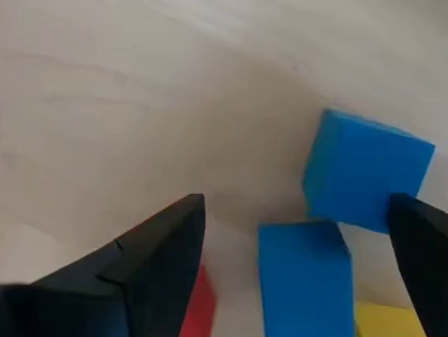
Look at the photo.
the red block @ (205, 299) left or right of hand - left
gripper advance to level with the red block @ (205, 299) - 1.3 cm
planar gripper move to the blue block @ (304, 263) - right 0.3 cm, down 1.9 cm
